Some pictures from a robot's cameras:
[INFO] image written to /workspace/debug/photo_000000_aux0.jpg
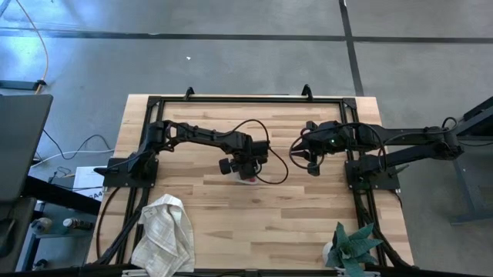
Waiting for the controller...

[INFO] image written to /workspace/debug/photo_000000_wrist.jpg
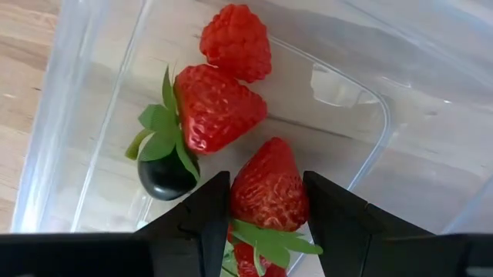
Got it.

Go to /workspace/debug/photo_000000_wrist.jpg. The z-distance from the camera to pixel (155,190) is 4 in.
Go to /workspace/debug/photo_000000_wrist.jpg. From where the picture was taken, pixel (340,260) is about 3 in away.
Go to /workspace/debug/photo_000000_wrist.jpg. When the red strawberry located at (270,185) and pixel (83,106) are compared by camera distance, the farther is pixel (83,106).
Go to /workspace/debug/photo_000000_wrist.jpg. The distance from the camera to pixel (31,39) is 4 in.
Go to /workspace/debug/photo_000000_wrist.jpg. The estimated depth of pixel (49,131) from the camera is 5 in.
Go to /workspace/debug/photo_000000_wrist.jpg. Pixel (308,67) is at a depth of 4 in.
